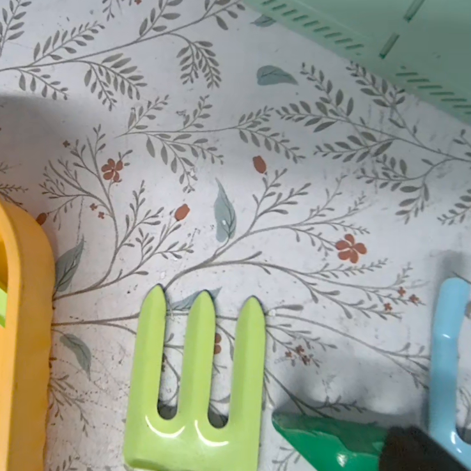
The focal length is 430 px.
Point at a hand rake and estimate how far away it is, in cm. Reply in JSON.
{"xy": [200, 454], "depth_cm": 22.8}
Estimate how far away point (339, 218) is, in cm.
23.6
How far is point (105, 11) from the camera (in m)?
0.271
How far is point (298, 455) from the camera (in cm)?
22.6
